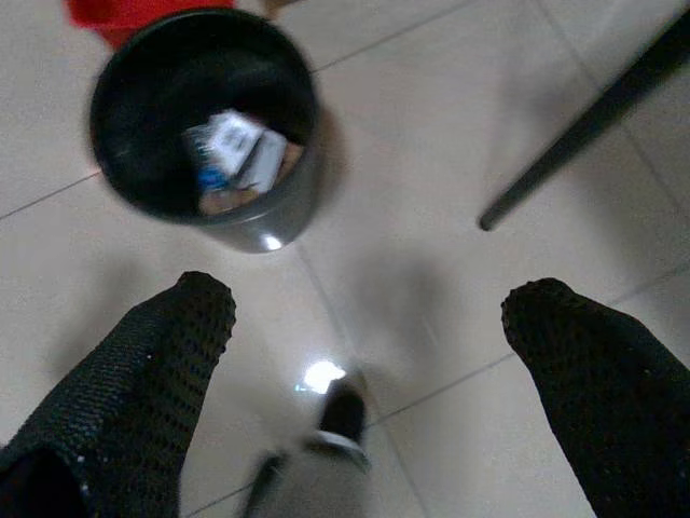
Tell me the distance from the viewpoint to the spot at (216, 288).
About 9.4 centimetres

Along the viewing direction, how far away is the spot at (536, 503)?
About 59.4 centimetres

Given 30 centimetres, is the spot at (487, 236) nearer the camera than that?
No

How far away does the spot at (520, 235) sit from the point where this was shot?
About 64.2 centimetres

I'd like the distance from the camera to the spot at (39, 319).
About 64.6 centimetres

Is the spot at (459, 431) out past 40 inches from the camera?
No

